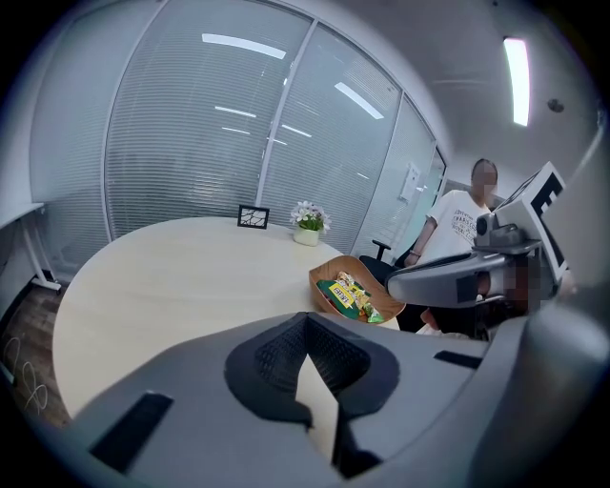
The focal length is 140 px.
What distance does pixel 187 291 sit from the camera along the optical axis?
0.268 metres

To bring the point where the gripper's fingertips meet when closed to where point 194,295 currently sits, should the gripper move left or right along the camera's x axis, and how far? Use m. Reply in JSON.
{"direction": "left", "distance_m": 0.253}

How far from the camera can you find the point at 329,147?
0.947 metres

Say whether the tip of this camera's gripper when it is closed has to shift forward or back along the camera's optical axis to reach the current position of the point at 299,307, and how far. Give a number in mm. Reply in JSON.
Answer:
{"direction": "forward", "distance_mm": 221}

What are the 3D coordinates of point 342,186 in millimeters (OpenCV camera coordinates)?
(321, -486, 1151)

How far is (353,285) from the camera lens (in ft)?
1.310

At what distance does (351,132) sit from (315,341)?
1338mm

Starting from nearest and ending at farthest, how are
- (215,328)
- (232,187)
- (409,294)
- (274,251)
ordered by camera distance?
(409,294), (215,328), (274,251), (232,187)

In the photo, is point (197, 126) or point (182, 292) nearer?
point (182, 292)

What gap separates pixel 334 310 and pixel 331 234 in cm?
113.2

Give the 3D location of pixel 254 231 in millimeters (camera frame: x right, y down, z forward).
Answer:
(-250, -63, 699)

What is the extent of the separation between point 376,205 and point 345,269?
127.2cm

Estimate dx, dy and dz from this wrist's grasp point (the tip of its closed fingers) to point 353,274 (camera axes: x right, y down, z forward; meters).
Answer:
(0.146, 0.044, 0.330)

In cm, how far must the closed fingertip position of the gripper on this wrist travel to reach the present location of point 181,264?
42.2

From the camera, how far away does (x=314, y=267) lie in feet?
1.719

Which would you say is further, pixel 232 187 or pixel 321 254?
pixel 232 187

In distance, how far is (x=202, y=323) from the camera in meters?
0.217

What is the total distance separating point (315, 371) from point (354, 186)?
1312 millimetres

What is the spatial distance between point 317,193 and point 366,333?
43.94 inches

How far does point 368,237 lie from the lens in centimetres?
162.1

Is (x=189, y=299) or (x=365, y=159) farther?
(x=365, y=159)

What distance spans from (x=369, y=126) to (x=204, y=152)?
128.1 cm

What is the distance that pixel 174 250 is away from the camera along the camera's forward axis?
0.375 metres

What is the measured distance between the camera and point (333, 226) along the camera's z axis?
4.274 ft

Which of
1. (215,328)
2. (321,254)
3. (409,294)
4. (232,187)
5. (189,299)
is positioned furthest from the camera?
(232,187)

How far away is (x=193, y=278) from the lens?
0.306 meters

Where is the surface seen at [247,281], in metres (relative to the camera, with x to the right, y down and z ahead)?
(-0.154, 0.102, 0.364)
